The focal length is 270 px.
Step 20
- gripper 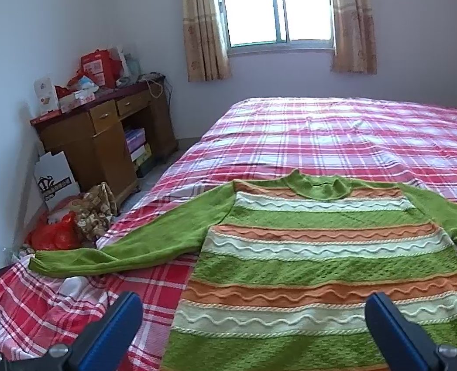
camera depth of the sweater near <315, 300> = 30.2 centimetres
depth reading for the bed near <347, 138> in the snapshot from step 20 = 80.8 centimetres
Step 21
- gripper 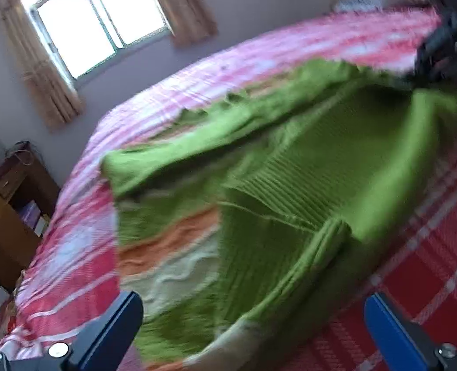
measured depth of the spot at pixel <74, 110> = 194.4 centimetres
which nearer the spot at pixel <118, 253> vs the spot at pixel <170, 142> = the spot at pixel <118, 253>
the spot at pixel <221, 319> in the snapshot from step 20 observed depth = 30.5 centimetres
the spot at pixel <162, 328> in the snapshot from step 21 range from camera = 15.0 centimetres
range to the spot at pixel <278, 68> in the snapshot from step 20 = 221.7 centimetres
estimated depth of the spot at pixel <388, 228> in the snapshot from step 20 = 40.2 centimetres
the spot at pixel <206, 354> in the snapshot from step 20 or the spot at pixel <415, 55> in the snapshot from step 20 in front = the spot at pixel <206, 354> in the snapshot from step 20
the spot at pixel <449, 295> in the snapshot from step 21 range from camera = 9.6 centimetres
